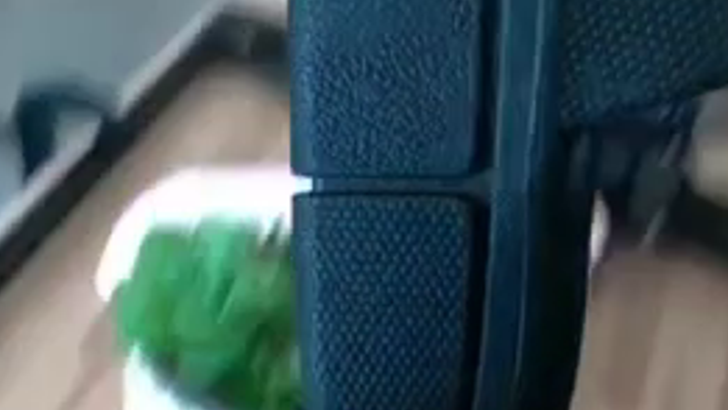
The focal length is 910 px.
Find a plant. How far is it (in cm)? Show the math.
Pixel: (207, 294)
Edges: (200, 224), (211, 405)
Size in the image = √((211 − 200)² + (405 − 224)²) = 181 px
Physical size ≈ 9.7 cm
Distance from the camera = focal length × physical size / size in the image = 910 × 9.7 / 181 = 48.8 cm
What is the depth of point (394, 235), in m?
0.082
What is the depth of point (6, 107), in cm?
194.6
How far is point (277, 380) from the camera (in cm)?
45.6
